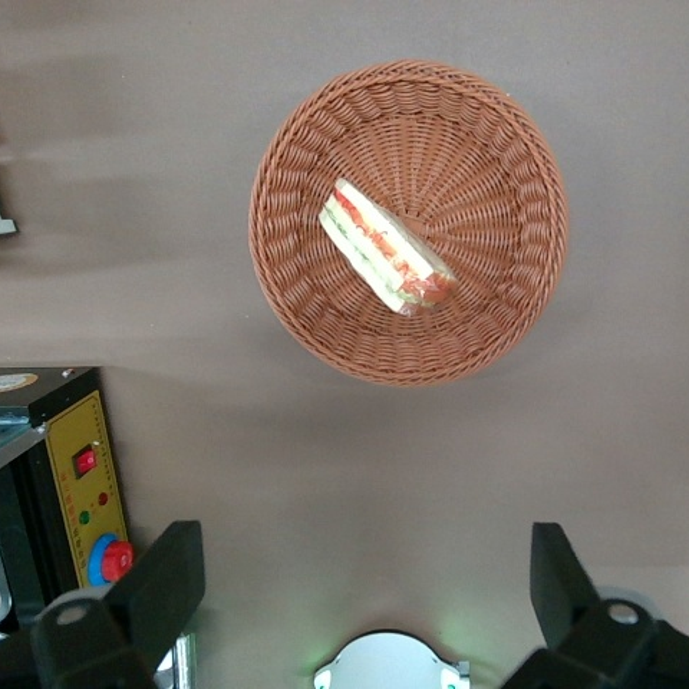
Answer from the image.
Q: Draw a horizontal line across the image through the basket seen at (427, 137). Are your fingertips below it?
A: yes
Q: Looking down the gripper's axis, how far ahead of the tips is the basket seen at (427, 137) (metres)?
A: 0.40
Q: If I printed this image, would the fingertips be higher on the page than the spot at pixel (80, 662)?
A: yes
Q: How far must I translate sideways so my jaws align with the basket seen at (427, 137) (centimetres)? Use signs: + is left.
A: -3
